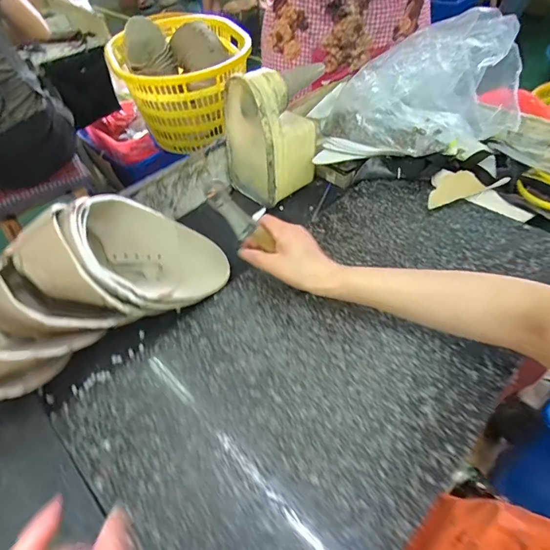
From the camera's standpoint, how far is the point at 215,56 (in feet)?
4.072

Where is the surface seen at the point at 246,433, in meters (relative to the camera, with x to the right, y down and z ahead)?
(-0.030, 0.168, 0.410)

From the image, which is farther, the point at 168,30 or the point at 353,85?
the point at 168,30

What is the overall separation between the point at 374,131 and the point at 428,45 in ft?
0.462

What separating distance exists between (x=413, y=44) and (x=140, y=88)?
2.897 ft

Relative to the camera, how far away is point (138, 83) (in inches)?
45.89

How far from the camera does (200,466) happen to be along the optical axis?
39.3cm

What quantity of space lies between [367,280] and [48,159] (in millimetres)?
1083

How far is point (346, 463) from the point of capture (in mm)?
382

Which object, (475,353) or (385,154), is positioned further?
(385,154)

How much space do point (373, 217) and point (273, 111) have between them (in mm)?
224

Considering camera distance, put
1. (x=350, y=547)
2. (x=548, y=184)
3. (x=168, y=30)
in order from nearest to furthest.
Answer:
1. (x=350, y=547)
2. (x=548, y=184)
3. (x=168, y=30)

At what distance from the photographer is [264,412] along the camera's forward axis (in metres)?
0.424

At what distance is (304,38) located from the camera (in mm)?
784

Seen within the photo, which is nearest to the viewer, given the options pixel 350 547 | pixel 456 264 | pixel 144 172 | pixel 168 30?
pixel 350 547

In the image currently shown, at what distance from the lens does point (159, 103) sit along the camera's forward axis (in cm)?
119.0

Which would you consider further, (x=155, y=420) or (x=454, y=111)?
(x=454, y=111)

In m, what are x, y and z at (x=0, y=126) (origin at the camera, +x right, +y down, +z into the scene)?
(-0.723, -0.390, 1.013)

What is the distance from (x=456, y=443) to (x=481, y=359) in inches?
4.13

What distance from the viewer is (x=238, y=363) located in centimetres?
46.7

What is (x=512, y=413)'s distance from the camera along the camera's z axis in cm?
84.2

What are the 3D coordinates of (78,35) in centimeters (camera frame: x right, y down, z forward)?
(-69.0, -83.9, 135.0)

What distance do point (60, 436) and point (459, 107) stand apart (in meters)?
0.724
